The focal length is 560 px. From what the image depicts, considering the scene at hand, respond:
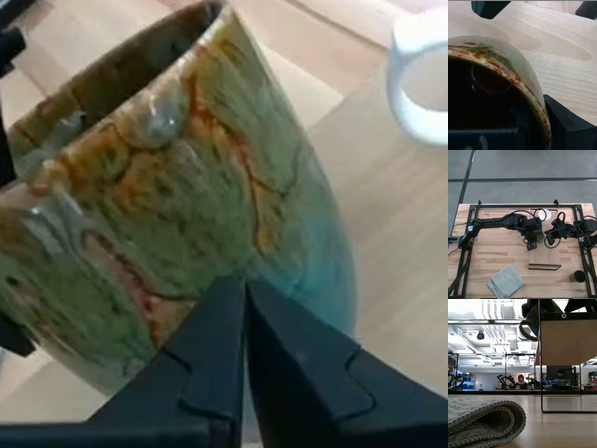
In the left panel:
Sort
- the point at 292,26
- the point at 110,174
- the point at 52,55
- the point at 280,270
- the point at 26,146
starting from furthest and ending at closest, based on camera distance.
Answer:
the point at 52,55 > the point at 292,26 > the point at 26,146 > the point at 280,270 > the point at 110,174

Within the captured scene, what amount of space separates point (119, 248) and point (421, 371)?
5.58 inches

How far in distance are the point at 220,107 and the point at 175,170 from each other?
0.014 m

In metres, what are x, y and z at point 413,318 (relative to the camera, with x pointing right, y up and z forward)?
(0.069, -0.035, 0.210)

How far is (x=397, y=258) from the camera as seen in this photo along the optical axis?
22.1cm

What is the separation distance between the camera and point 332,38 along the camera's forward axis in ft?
1.520

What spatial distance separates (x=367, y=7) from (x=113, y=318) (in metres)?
0.429

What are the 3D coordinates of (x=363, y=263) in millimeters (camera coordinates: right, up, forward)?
(55, -15, 224)

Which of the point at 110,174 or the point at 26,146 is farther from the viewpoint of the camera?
the point at 26,146

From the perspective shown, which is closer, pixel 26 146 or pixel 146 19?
pixel 26 146

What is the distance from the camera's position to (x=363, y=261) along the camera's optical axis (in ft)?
0.738

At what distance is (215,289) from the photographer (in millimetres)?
99

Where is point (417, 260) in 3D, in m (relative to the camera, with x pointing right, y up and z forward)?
(0.074, -0.014, 0.218)

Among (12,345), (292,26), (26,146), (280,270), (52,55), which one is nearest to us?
(280,270)

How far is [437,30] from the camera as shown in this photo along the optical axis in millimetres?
162

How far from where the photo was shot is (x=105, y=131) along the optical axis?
0.091m

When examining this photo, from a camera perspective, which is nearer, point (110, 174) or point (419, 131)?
point (110, 174)

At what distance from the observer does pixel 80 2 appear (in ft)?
1.943

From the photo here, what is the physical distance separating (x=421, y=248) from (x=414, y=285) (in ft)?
0.051

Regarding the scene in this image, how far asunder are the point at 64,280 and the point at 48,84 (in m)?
0.493

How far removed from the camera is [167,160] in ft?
0.313

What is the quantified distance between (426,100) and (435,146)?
22mm

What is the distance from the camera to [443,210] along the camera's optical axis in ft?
0.731
